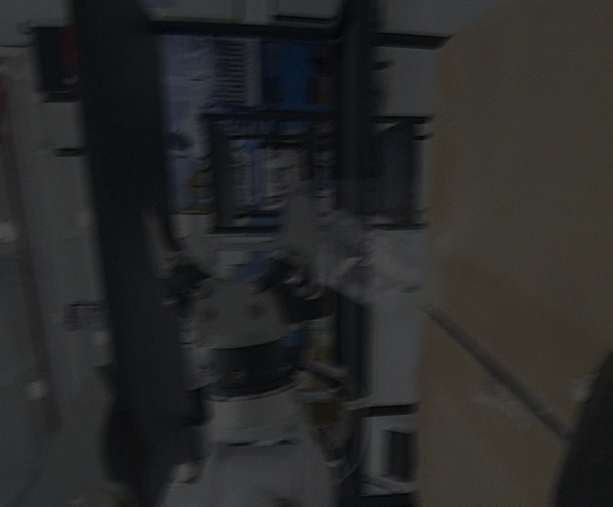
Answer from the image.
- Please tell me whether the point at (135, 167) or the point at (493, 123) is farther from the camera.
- the point at (135, 167)
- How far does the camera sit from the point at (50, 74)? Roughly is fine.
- 3792 mm
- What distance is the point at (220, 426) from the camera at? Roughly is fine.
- 399 mm
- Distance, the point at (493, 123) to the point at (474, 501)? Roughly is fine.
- 152 mm
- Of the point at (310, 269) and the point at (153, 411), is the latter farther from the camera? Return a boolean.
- true
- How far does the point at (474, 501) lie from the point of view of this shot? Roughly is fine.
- 201 mm
